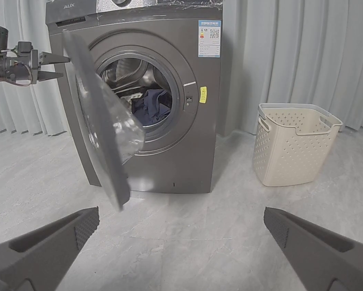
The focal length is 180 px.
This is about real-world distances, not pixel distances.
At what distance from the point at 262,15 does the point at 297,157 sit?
2.688 ft

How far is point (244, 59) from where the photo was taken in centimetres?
100.4

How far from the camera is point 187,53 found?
0.487 m

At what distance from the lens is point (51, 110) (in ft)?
3.812

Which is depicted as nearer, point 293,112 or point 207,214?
point 207,214

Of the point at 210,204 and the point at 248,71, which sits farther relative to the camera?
the point at 248,71

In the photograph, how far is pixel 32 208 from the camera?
27.43 inches

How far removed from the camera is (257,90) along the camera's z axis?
1.084m

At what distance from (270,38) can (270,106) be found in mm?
439

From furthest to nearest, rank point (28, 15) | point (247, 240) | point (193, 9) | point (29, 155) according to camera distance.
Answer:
point (29, 155) > point (28, 15) > point (247, 240) > point (193, 9)

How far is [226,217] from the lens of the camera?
28.46 inches

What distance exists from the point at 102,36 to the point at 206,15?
0.326 m

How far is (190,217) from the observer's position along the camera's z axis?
28.89 inches

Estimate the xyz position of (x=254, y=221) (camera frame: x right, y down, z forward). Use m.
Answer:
(0.298, 0.321, 0.692)

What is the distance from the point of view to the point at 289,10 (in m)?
0.773

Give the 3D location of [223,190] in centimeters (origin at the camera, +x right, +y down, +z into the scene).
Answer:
(20.4, 21.9, 84.7)

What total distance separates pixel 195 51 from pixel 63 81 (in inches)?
18.82

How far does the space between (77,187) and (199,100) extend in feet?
2.490

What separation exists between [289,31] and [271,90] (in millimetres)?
395

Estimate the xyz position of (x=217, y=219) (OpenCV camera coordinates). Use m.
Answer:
(0.148, 0.308, 0.716)

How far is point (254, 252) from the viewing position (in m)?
0.586

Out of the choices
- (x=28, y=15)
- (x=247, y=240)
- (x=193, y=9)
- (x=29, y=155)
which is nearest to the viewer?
(x=193, y=9)

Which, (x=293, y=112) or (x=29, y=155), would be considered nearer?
(x=293, y=112)
